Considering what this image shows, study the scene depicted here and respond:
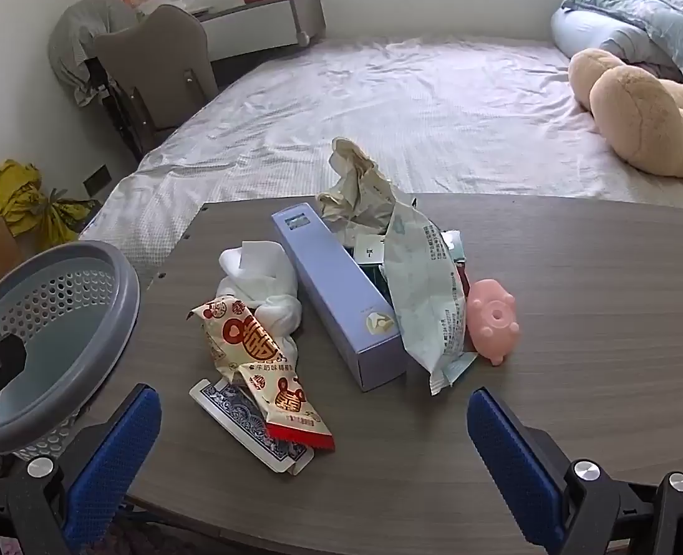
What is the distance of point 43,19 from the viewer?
3.188ft

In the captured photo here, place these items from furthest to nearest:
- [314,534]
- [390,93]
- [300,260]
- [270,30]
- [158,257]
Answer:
[270,30], [390,93], [158,257], [300,260], [314,534]

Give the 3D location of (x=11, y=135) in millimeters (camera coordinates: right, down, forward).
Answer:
(-1259, -562, 987)

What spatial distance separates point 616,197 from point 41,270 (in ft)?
2.67

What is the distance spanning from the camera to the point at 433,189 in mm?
534

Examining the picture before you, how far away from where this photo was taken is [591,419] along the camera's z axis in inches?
7.23

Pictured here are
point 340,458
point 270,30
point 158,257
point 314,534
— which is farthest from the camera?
point 270,30

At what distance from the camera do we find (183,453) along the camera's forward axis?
20.7cm

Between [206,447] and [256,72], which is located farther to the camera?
[256,72]

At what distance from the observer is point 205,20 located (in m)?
1.18

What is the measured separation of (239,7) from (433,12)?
84.7 centimetres

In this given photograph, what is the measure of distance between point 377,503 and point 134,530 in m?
0.42

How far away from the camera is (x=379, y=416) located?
213mm

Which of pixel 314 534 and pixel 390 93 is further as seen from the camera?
pixel 390 93

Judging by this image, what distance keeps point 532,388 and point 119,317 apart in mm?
311

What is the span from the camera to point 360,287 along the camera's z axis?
0.749 ft

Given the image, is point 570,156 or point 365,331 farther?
point 570,156

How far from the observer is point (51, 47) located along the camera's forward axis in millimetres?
1040

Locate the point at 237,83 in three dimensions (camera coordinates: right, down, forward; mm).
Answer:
(-351, -676, 1172)

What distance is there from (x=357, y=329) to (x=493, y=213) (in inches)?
7.91

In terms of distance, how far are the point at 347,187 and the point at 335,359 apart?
5.14 inches

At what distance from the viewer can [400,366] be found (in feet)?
0.73

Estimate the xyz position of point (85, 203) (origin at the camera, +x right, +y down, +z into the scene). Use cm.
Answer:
(-96.9, -28.6, 120.2)
